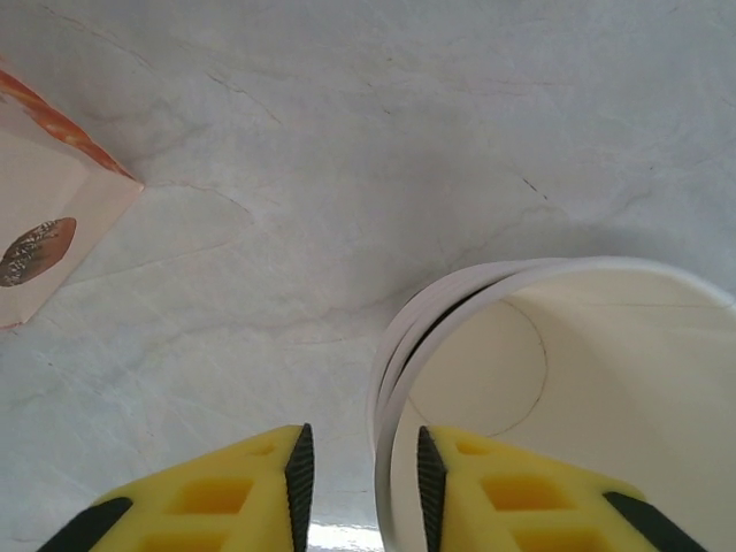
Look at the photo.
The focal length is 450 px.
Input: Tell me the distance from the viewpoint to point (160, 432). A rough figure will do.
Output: about 26 cm
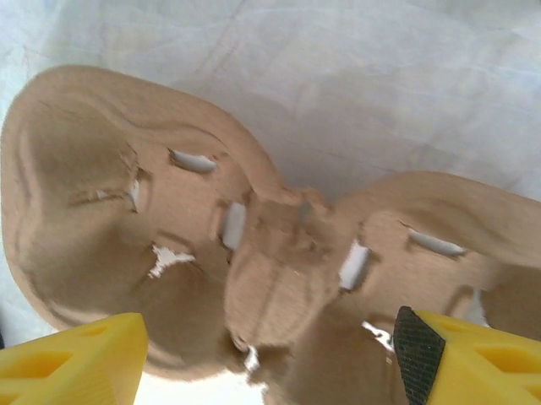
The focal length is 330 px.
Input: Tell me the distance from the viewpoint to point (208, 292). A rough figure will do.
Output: about 15 cm
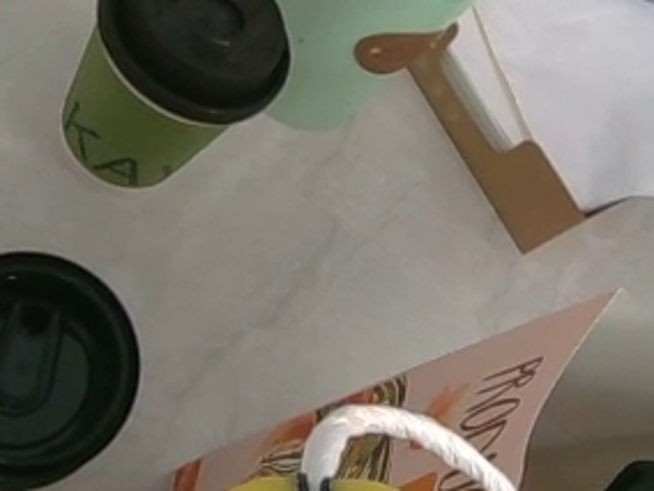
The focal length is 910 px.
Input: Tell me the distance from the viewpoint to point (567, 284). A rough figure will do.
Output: about 62 cm
